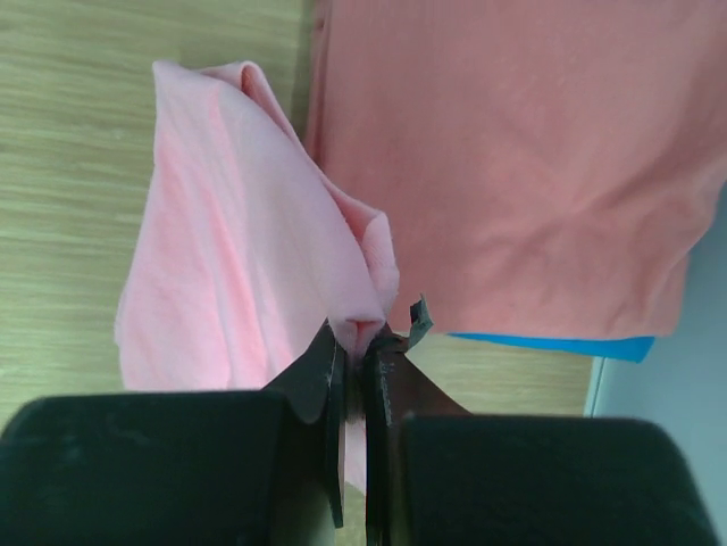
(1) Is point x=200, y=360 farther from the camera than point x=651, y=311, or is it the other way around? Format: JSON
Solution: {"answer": "point x=651, y=311"}
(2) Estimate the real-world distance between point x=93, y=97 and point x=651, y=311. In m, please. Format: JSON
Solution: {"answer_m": 0.384}
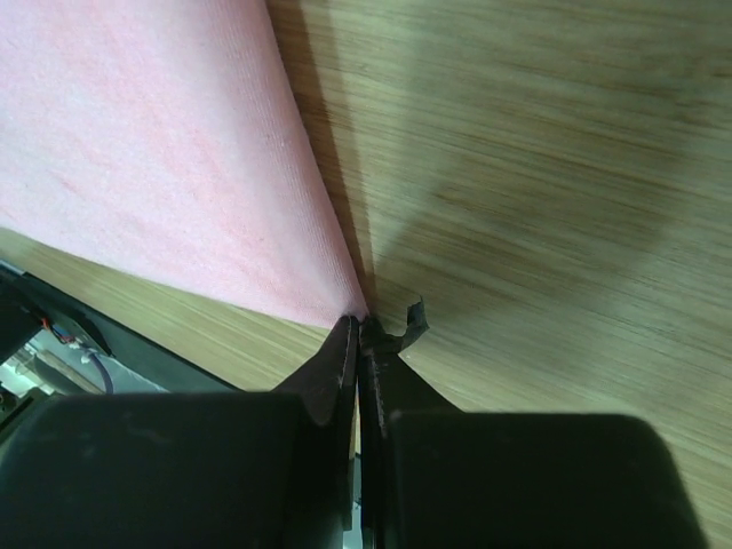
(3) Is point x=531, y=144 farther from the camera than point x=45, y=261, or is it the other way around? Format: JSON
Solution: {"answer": "point x=45, y=261"}
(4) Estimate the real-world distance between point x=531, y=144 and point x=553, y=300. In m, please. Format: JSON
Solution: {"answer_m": 0.039}
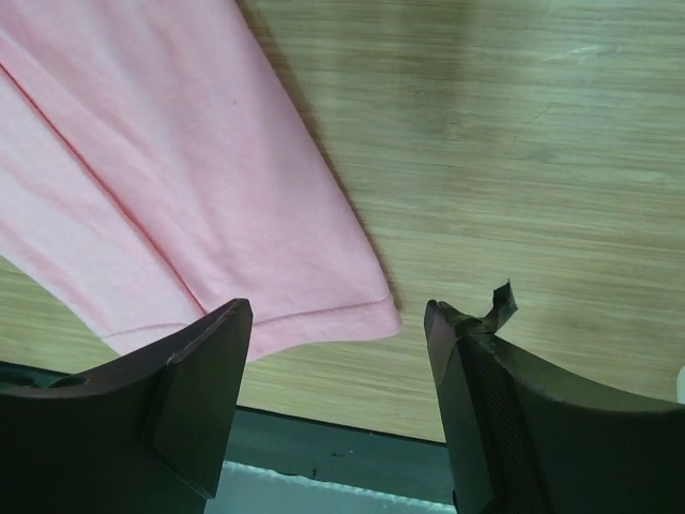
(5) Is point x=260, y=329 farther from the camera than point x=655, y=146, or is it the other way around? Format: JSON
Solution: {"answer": "point x=260, y=329"}
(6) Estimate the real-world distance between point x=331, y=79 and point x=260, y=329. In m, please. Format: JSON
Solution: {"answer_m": 0.164}
